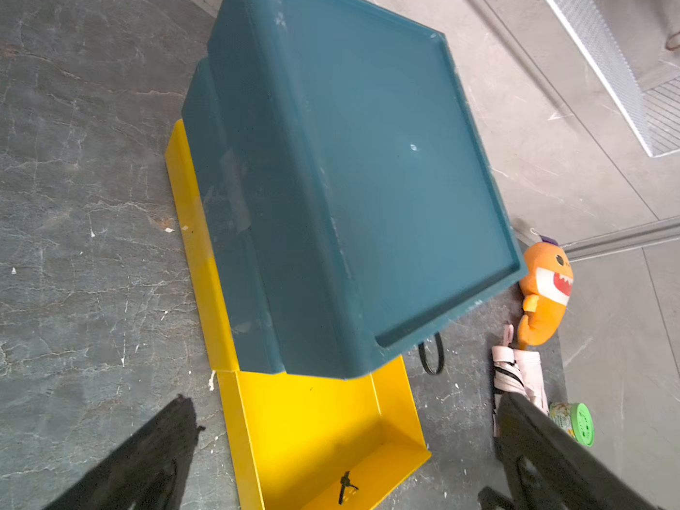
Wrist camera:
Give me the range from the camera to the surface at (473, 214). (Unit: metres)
0.231 metres.
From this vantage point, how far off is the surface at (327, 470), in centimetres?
35.3 centimetres.
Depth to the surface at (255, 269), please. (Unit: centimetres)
19.3 centimetres.
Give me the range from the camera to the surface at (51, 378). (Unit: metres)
0.251 metres.
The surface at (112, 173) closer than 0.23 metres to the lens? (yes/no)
No.
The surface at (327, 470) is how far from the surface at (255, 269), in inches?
10.2 inches.
